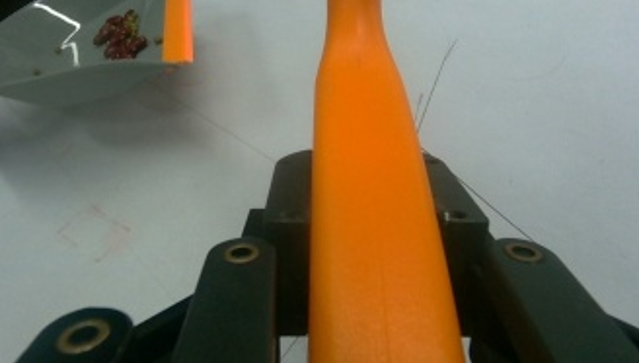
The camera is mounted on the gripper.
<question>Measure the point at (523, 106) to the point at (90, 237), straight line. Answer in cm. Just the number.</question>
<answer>26.2</answer>
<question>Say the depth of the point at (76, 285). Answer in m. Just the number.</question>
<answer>0.222</answer>
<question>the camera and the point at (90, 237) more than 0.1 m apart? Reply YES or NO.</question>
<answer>YES</answer>
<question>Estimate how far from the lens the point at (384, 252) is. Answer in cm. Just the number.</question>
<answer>7.2</answer>
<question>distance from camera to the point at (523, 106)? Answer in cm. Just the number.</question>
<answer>24.7</answer>
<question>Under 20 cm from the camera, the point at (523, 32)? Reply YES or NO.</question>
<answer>NO</answer>
